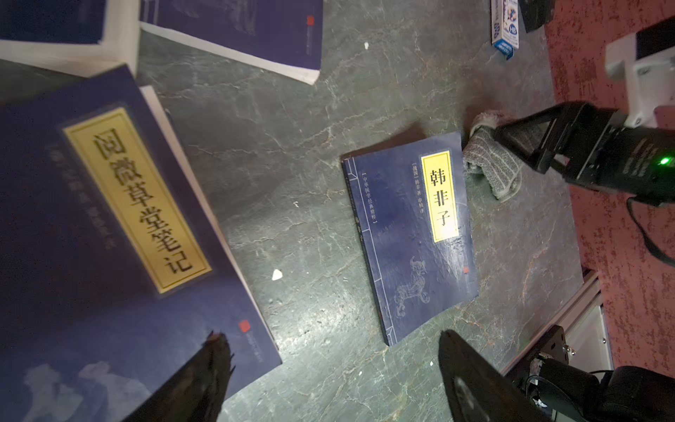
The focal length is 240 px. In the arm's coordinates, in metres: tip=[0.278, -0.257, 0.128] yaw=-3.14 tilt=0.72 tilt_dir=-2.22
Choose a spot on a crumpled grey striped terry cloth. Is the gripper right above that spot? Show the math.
Crumpled grey striped terry cloth: pixel (489, 165)
Going straight down, the gripper lands at: (269, 285)
Gap right in the image ≈ 0.264 m
Gap up in the image ≈ 0.118 m
Image right, in the arm's axes = (cos(yaw), sin(yaw)) = (cos(-3.14), sin(-3.14)) = (-1.000, -0.002)
Image up, in the arm's axes = (-sin(yaw), cos(yaw)) = (0.002, -1.000)
Move = gap right × image right + gap up × image up = 0.264 × (-1.000, -0.002) + 0.118 × (0.002, -1.000) = (-0.264, -0.119) m
Target = tip + move = (0.278, -0.257) + (-0.264, -0.119) = (0.014, -0.376) m
Length of the move = √((-0.264)² + (-0.119)²) = 0.290 m
Lined up (within 0.02 m)? 0.290 ≥ 0.02, so no
